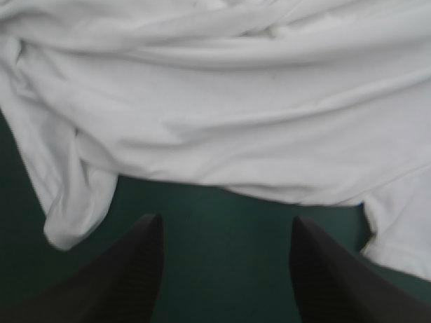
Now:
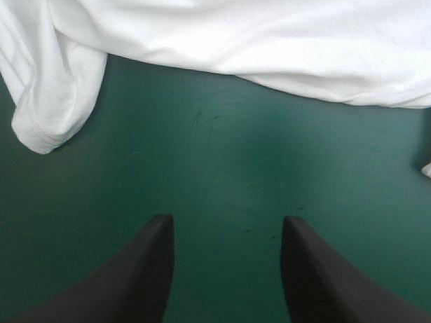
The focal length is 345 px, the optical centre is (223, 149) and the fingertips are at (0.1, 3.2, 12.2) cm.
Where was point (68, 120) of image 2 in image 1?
[87, 224]
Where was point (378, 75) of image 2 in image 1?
[317, 184]
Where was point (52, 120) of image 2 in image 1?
[75, 224]
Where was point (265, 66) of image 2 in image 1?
[236, 180]
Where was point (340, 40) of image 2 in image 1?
[287, 161]
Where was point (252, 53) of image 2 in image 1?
[226, 171]
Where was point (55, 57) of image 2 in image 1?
[79, 178]
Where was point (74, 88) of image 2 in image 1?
[93, 200]
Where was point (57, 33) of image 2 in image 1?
[81, 162]
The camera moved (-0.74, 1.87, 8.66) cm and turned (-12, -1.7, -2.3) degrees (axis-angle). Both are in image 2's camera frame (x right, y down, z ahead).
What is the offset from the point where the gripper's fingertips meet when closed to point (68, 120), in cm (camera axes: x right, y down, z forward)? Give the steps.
In image 1: (87, 224)
Lens distortion: small
With the camera's turn undone = (87, 224) rotated by (12, 1.7, 2.3) degrees = (100, 145)
Shift in x = 100 - 68 = 32 px
Pixels from centre = 100 - 223 = -123 px
Depth = (focal length × move right - pixels from centre × move ahead) / shift = (345 × (-0.74) - (-123) × 8.66) / 32 = (-255.3 - (-1065.18)) / 32 = 809.88 / 32 = 25.3 cm
Right of the camera ≈ -11.2 cm
Down from the camera ≈ -2.1 cm
From the fingertips = (right, down, depth) - fingertips = (-11.2, -2.1, 25.3) - (0.1, 3.2, 12.2) = (-11.3, -5.3, 13.1) cm
Between the fingers? no
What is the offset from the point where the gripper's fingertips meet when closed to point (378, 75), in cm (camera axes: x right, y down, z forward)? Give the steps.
In image 1: (317, 184)
Lens distortion: small
With the camera's turn undone = (317, 184) rotated by (12, 1.7, 2.3) degrees = (328, 115)
Shift in x = 328 - 378 = -50 px
Pixels from centre = 328 - 223 = 105 px
Depth = (focal length × move right - pixels from centre × move ahead) / shift = (345 × (-0.74) - 105 × 8.66) / (-50) = (-255.3 - 909.3) / (-50) = -1164.6 / (-50) = 23.3 cm
Right of the camera = (x - centre x) × depth / focal length = (378 - 223) × 23.3 / 345 = 10.5 cm
Down from the camera = (y - centre y) × depth / focal length = (75 - 149) × 23.3 / 345 = -5.0 cm
From the fingertips = (right, down, depth) - fingertips = (10.5, -5.0, 23.3) - (0.1, 3.2, 12.2) = (10.4, -8.2, 11.1) cm
Between the fingers? no
